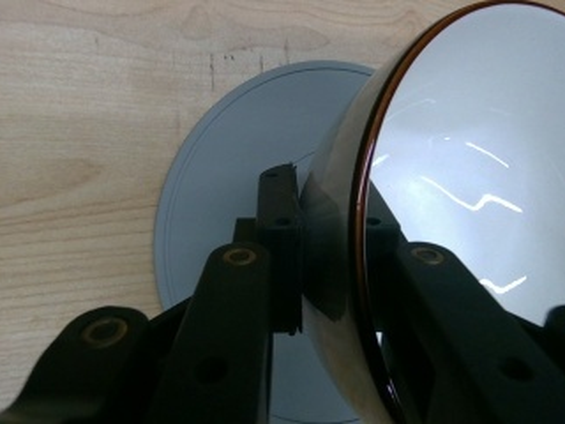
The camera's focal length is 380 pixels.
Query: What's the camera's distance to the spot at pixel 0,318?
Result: 13.1 centimeters
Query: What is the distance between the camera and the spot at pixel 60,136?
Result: 13.8 centimeters
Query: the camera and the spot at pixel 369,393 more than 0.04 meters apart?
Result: yes
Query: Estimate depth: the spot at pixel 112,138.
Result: 14.3 centimeters
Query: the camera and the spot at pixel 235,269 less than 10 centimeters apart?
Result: yes
